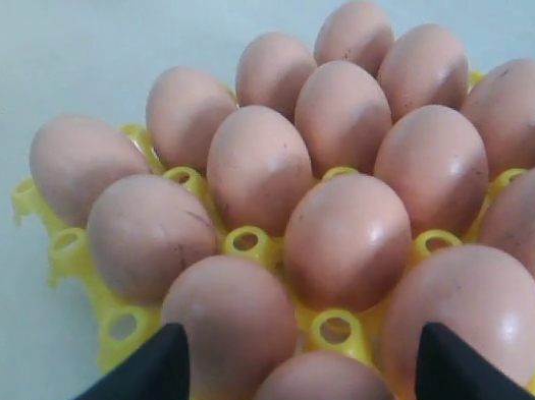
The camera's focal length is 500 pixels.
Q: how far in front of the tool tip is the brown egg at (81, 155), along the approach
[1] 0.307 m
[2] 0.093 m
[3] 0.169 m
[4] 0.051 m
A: 2
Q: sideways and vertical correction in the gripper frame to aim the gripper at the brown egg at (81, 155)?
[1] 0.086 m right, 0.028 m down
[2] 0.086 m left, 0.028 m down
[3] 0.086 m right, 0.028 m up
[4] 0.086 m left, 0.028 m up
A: 4
